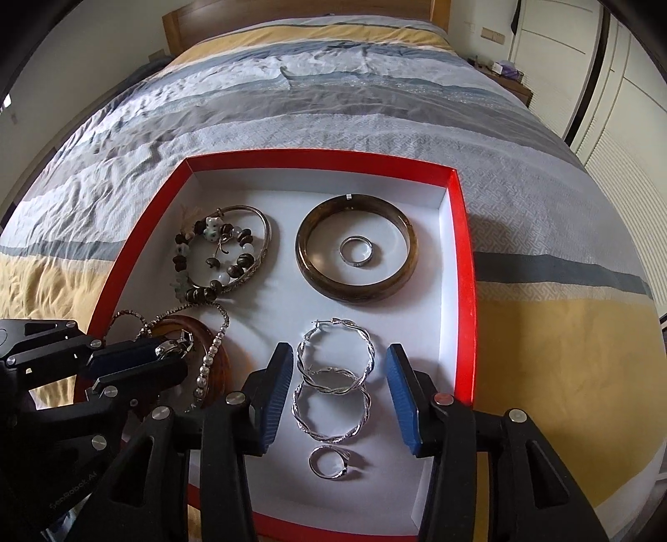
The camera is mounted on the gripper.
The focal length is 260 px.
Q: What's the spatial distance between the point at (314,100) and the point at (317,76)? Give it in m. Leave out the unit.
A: 0.165
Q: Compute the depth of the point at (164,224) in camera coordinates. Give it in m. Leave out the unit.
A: 0.158
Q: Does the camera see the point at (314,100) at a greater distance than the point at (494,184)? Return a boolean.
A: True
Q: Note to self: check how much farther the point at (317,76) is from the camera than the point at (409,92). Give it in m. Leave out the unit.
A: 0.054
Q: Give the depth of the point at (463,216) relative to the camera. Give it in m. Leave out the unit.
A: 0.123
